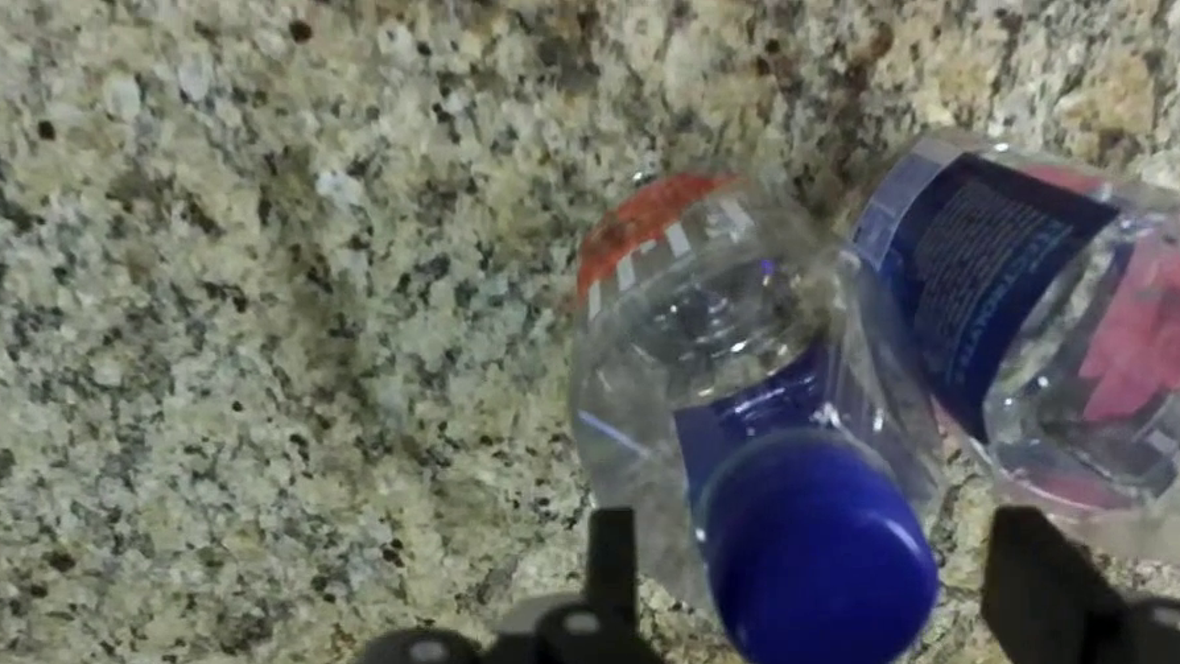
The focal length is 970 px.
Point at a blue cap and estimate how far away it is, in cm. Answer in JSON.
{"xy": [819, 559], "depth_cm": 12.6}
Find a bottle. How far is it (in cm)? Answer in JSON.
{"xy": [742, 436], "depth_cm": 15.5}
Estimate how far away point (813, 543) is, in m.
0.125
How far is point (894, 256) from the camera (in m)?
0.235
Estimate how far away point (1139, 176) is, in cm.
28.7
